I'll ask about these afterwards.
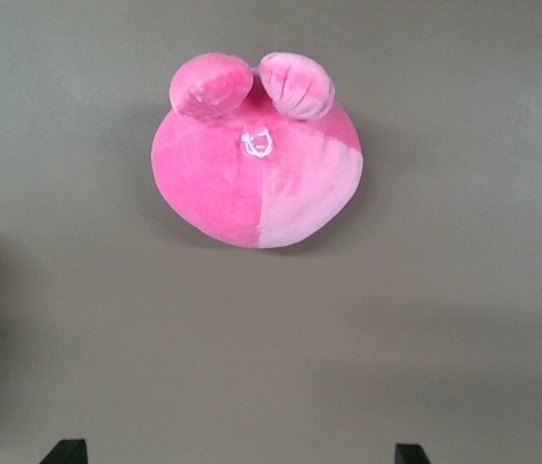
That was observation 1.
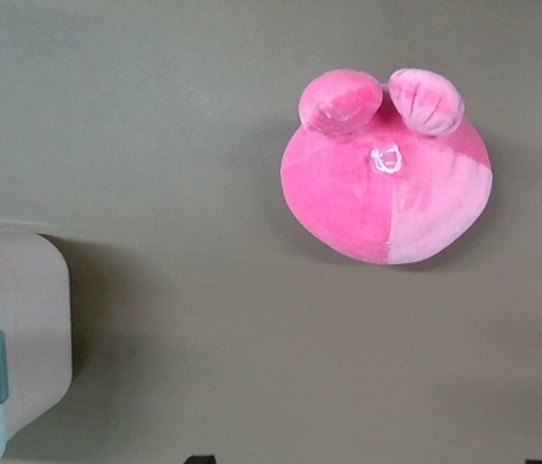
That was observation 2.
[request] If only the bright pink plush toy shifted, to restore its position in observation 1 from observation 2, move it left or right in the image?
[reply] left
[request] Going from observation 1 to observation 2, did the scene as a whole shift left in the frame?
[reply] no
